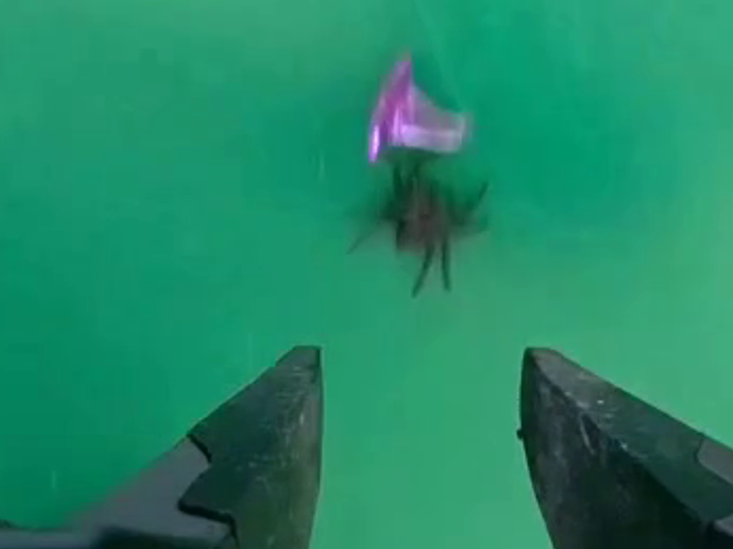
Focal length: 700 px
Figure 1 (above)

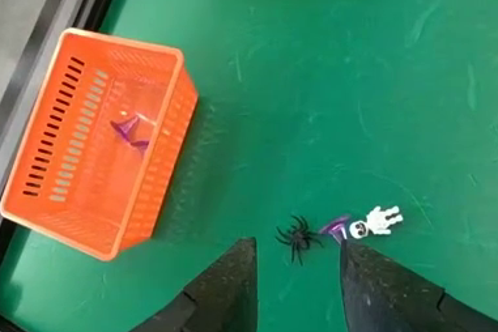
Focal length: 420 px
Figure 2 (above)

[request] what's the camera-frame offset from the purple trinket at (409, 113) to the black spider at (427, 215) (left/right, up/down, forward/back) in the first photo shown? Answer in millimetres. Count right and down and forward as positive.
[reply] [+4, +22, +8]
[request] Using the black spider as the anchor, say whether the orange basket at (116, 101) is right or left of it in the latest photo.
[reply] left
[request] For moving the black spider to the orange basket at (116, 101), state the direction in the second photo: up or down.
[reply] up
